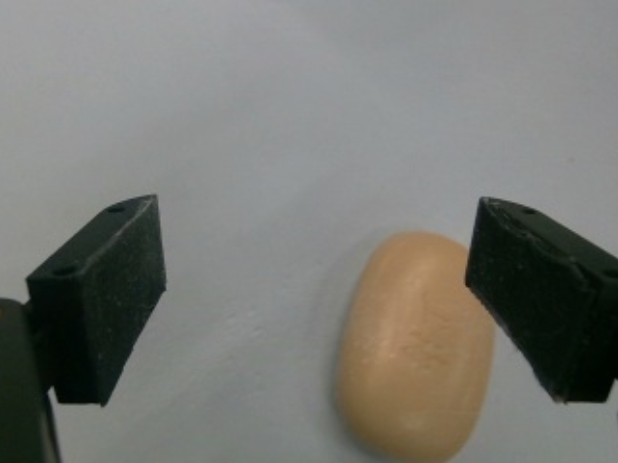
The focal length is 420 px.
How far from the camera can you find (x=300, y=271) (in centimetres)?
19.4

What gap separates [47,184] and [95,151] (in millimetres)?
28

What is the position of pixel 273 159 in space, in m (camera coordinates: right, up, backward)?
(-0.019, 0.037, -0.216)

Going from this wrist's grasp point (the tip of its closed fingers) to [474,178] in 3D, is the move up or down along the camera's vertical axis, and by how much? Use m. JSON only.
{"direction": "up", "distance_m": 0.023}

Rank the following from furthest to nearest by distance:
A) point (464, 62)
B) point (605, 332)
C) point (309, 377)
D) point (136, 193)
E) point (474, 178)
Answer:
point (464, 62), point (474, 178), point (136, 193), point (309, 377), point (605, 332)

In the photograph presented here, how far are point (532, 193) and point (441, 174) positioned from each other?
49 mm

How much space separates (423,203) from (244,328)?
10.8cm

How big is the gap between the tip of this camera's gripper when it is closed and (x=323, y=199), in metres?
0.102

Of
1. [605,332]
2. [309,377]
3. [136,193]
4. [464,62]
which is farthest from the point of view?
[464,62]

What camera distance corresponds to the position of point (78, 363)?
7.1 cm

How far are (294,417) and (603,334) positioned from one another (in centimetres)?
12.6

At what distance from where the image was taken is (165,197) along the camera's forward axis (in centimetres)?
20.1

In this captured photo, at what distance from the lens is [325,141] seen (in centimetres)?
22.3

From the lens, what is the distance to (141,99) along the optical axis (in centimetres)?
22.1

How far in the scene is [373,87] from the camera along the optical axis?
0.241 metres

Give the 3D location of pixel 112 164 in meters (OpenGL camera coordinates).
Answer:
(-0.098, 0.033, -0.205)

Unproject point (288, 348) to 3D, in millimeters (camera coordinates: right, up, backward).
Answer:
(-9, -50, -180)

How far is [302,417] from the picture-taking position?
17.0 cm

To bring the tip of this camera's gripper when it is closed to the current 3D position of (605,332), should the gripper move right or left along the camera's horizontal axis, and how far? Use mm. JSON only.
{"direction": "right", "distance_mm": 50}

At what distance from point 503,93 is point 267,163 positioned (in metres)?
0.146

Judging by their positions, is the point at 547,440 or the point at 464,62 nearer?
the point at 547,440

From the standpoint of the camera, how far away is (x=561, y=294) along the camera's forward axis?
7.7 cm

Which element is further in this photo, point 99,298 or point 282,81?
point 282,81

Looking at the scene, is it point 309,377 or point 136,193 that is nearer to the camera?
point 309,377

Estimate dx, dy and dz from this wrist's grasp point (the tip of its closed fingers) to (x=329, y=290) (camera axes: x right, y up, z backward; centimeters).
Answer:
(0.9, -3.1, -8.4)

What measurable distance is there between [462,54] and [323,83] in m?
0.090

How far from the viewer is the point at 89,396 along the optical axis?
7.3 cm
